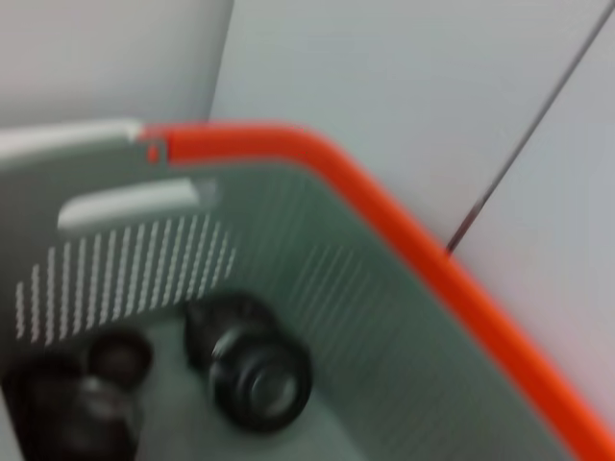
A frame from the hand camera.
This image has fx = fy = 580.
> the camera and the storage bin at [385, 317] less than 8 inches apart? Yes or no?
No.
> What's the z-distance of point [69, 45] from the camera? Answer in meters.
The depth is 0.609 meters.
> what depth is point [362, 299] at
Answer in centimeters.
About 43.2 centimeters.
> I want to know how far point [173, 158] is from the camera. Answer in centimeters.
Close to 37.8 centimeters.
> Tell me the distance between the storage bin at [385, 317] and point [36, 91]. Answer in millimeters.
~449 millimeters
